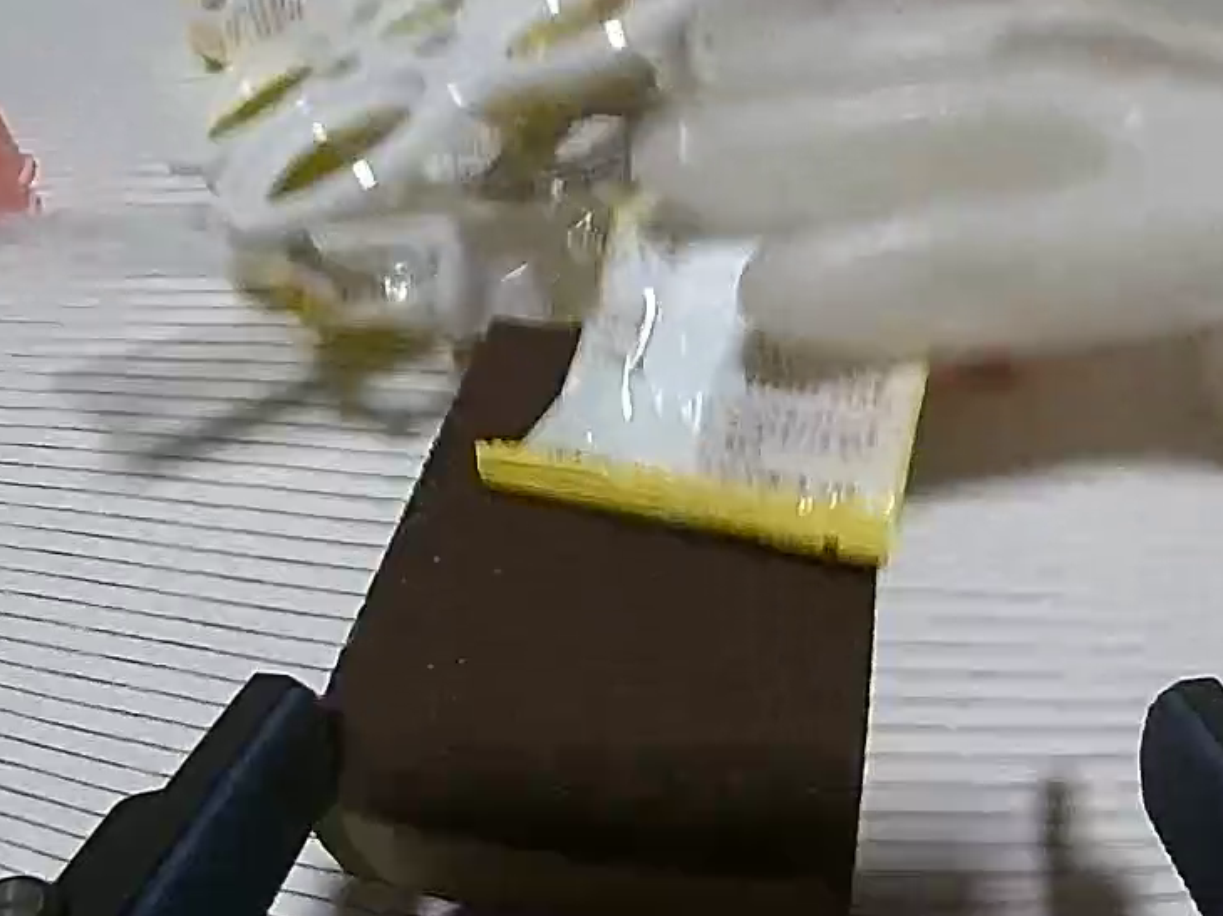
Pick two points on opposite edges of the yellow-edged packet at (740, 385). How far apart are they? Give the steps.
True span ≈ 5.0 cm
Opposite edges: (577, 350), (917, 423)
Span in pixels = √((917 - 577)² + (423 - 350)²) = 348 px
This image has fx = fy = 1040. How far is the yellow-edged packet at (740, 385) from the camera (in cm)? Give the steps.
Depth = focal length · true span / span in pixels = 1040 · 5.0 / 348 = 14.9 cm
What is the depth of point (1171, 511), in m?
0.188
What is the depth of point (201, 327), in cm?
21.0
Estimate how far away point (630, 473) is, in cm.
13.7
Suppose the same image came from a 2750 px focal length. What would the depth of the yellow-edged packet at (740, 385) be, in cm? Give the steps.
Depth = focal length · true span / span in pixels = 2750 · 5.0 / 348 = 39.5 cm
